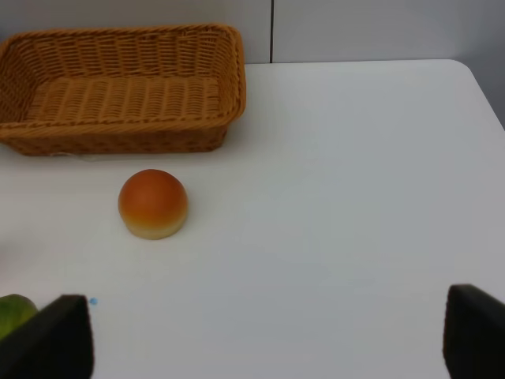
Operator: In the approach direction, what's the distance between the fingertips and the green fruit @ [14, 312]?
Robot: 0.201 metres
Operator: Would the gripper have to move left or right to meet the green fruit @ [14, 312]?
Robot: left
